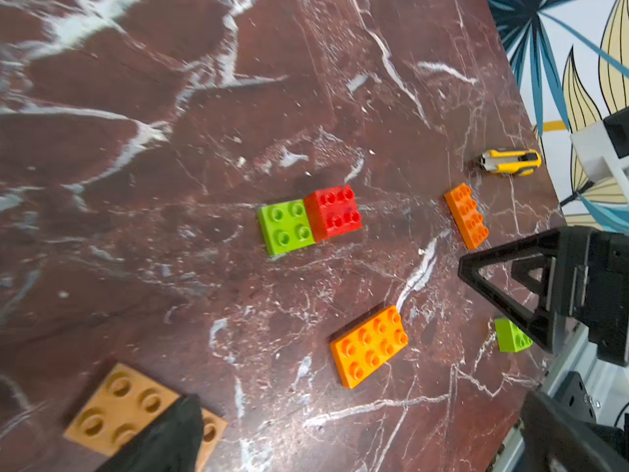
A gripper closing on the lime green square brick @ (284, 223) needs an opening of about 0.034 meters.
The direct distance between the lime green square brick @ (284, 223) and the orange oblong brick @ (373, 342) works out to 0.108 meters.
